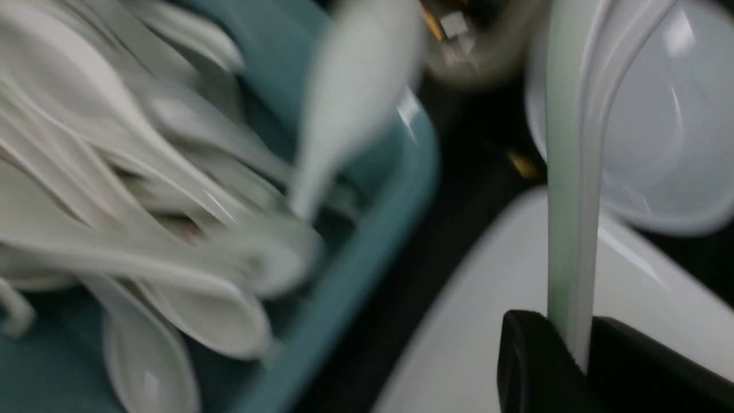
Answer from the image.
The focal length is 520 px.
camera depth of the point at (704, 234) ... 28 cm.
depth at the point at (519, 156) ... 28 cm.
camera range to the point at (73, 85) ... 23 cm.
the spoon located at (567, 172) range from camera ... 11 cm.
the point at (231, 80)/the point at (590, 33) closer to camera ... The point at (590, 33).
